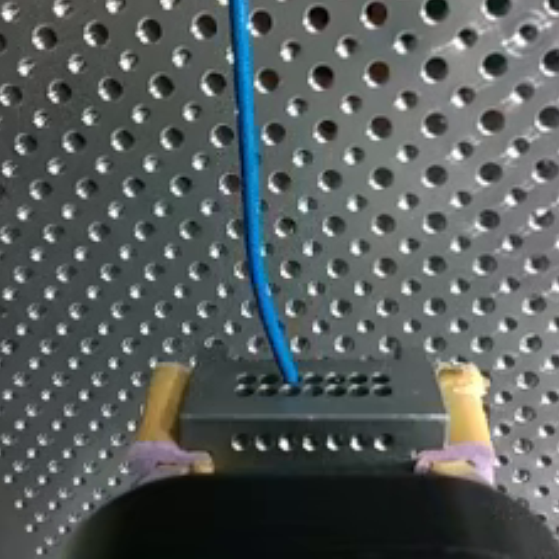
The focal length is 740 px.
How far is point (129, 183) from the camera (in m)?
0.305
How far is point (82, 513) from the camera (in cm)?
42.1
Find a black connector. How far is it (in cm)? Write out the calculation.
Position in the image: (311, 424)
Edge pixels: (181, 408), (445, 418)
Size in pixels = √((445 - 181)² + (418 - 408)²) = 264 px
Real size ≈ 4.1 cm
Distance from the camera = focal length × real size / size in pixels = 740 × 4.1 / 264 = 11.5 cm
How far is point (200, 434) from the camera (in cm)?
11.5
